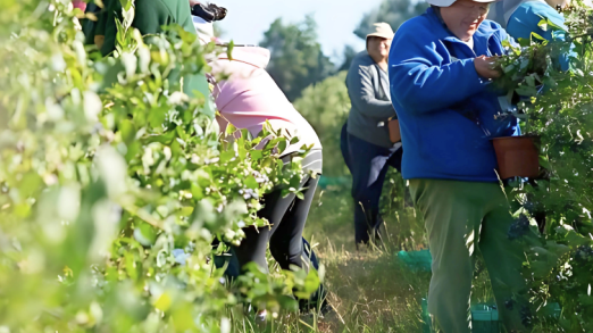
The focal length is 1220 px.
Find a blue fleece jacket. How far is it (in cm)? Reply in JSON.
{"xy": [447, 101], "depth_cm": 479.4}
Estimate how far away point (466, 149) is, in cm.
482.2
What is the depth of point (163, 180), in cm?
304.9
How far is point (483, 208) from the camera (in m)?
4.864
